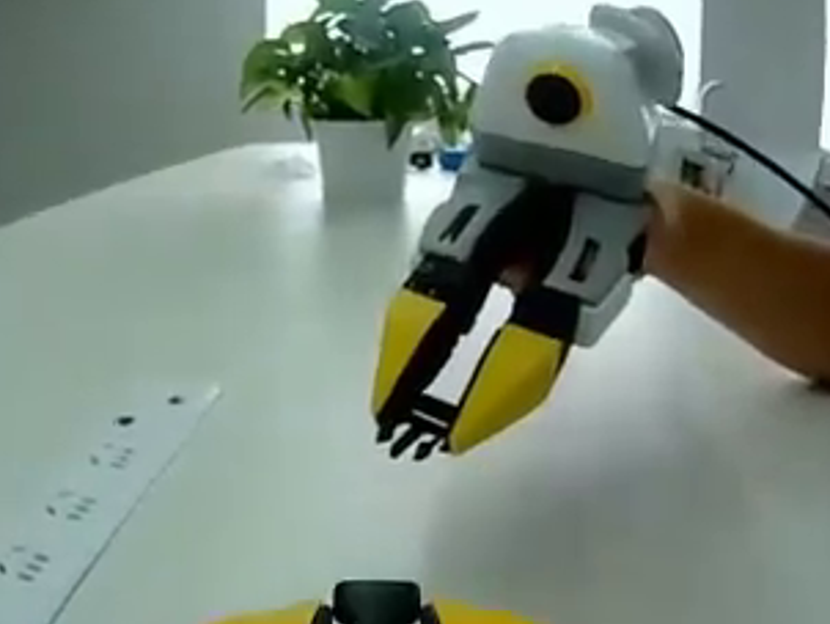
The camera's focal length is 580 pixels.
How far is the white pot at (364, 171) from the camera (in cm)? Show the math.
Actual size ≈ 12.8 cm
Edge pixels: (320, 163), (405, 163)
Apparent size = 405 - 320 = 85 px
Distance = focal length * actual size / apparent size = 580 * 12.8 / 85 = 87.3 cm
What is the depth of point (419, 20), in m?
0.762
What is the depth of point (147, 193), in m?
0.990
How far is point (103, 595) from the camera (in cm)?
20.2
